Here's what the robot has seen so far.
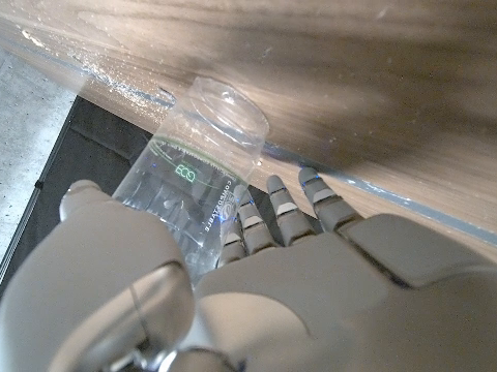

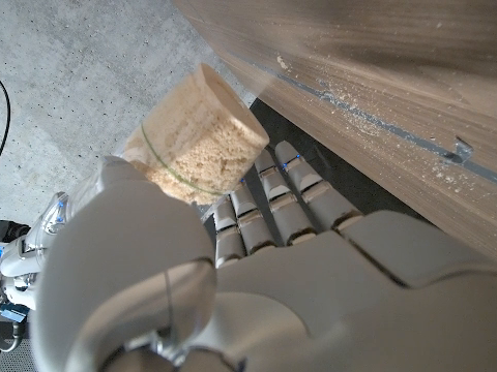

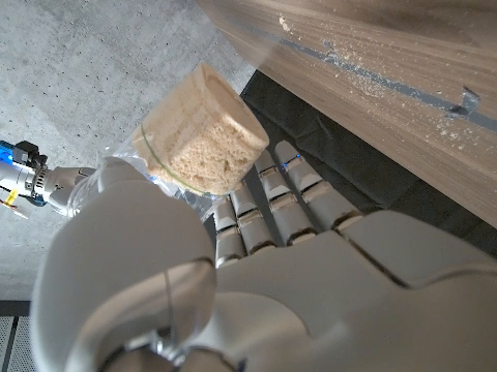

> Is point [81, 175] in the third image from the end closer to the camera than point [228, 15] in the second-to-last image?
No.
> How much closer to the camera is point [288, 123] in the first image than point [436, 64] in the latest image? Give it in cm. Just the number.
6.6
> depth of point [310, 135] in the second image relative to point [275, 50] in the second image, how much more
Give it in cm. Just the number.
36.3
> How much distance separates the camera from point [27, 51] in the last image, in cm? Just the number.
61.1
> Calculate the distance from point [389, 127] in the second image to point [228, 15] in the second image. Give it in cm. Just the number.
30.0
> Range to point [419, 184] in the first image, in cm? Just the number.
12.8
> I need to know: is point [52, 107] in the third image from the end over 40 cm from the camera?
Yes.
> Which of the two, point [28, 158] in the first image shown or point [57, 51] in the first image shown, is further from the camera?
point [28, 158] in the first image shown
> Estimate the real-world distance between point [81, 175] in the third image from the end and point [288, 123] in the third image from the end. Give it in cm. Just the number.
78.9
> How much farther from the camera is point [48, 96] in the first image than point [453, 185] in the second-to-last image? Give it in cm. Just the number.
46.7
